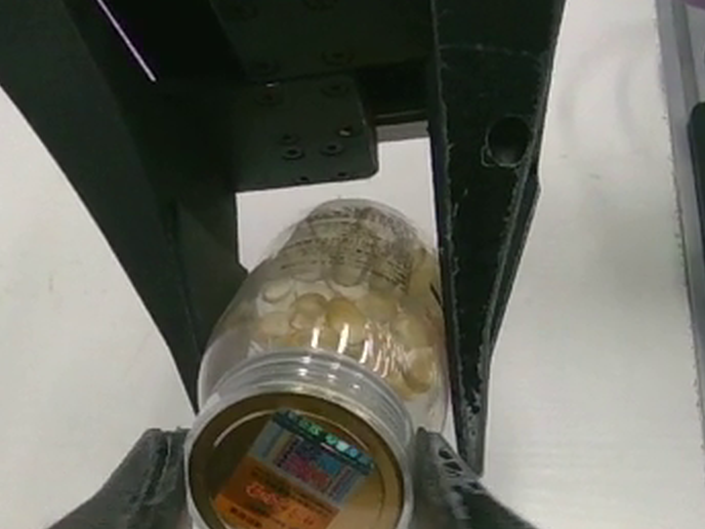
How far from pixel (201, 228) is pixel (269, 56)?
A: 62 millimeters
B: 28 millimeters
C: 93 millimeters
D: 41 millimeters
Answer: D: 41 millimeters
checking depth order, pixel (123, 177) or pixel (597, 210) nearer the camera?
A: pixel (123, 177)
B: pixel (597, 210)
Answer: A: pixel (123, 177)
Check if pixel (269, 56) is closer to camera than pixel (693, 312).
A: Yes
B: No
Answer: A: Yes
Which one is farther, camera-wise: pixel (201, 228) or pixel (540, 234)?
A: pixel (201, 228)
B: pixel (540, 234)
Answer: B: pixel (540, 234)
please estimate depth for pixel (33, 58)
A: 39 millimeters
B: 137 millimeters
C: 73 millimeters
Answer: B: 137 millimeters
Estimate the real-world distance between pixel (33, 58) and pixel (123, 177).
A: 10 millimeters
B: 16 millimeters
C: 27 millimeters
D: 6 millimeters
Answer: C: 27 millimeters
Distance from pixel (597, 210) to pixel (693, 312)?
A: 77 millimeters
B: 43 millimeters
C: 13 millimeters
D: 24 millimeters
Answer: A: 77 millimeters
